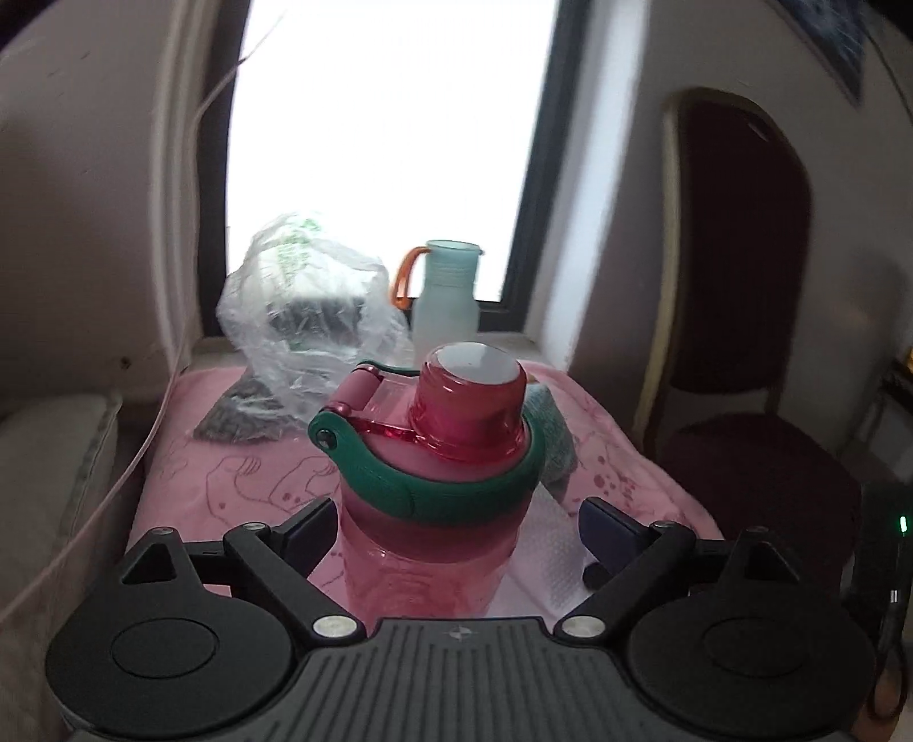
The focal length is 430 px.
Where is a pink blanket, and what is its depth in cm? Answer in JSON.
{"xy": [201, 488], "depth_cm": 28.3}
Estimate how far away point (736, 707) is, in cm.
3.6
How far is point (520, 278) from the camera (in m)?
0.614
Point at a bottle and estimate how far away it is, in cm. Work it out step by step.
Pixel: (445, 313)
Edge pixels: (392, 301), (478, 305)
Size in the image = √((478 - 392)² + (305 - 301)²) = 86 px
Actual size ≈ 8.2 cm
Distance = focal length · actual size / size in the image = 430 · 8.2 / 86 = 41.0 cm
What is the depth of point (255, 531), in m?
0.091
